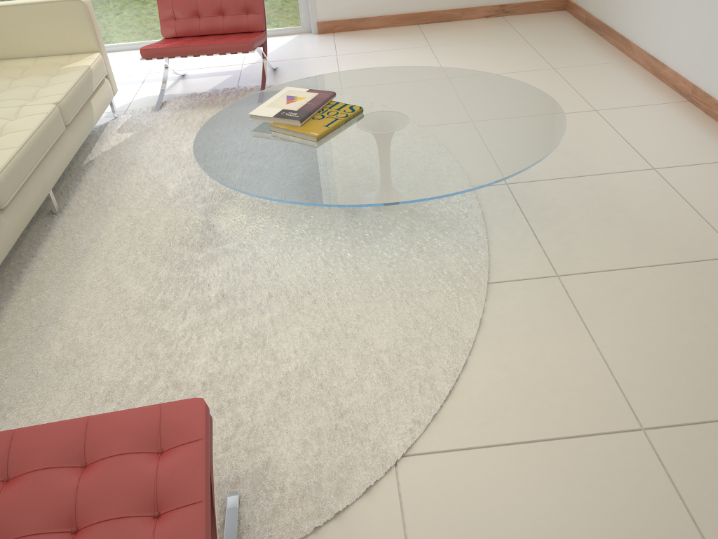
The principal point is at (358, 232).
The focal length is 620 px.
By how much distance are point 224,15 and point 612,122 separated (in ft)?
8.25

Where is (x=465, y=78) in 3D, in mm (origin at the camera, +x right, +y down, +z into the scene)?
(501, -725, 2929)

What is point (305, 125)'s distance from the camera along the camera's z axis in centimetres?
256

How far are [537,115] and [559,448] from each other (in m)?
1.37

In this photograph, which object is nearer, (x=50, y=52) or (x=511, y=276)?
(x=511, y=276)

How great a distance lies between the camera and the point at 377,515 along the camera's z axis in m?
1.58

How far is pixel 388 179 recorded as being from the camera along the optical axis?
2.19 metres

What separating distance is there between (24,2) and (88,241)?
1.64 metres

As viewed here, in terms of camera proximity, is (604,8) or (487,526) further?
(604,8)

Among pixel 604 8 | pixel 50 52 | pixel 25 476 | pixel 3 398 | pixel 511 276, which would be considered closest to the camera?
pixel 25 476

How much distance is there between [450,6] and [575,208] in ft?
9.69

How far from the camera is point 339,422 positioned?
1.82m

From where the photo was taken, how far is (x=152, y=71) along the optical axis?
4611 mm

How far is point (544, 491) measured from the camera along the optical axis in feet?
5.25

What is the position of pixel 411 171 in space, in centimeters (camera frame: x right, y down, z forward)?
(19, -22, 222)

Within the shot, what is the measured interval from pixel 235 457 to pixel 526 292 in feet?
3.79

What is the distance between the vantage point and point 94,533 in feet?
3.99

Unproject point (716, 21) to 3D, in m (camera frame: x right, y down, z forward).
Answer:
(1.84, -1.09, 3.20)

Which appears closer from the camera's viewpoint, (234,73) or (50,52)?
(50,52)

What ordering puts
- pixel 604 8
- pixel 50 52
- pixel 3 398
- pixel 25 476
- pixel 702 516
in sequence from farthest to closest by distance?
1. pixel 604 8
2. pixel 50 52
3. pixel 3 398
4. pixel 702 516
5. pixel 25 476

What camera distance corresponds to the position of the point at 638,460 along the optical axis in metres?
1.65

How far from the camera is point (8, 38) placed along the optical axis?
11.6 ft

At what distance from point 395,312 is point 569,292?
63 centimetres
